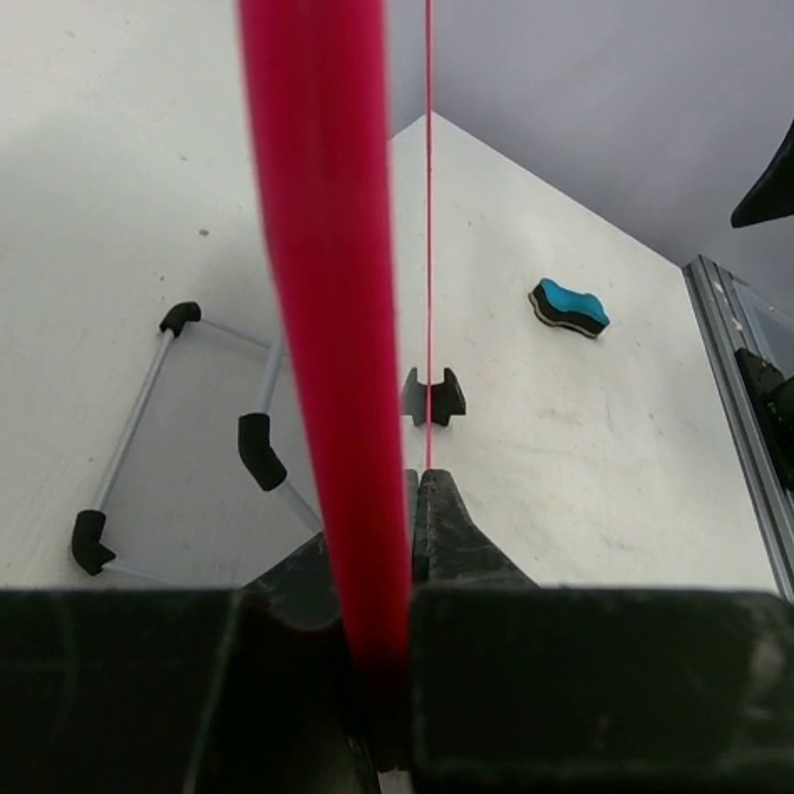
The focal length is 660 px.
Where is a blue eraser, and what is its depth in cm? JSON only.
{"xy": [563, 309], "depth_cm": 55.8}
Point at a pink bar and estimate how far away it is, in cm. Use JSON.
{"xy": [310, 51], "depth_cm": 3.7}
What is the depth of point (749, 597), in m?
0.035
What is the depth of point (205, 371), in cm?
34.4
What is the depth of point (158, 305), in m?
0.355
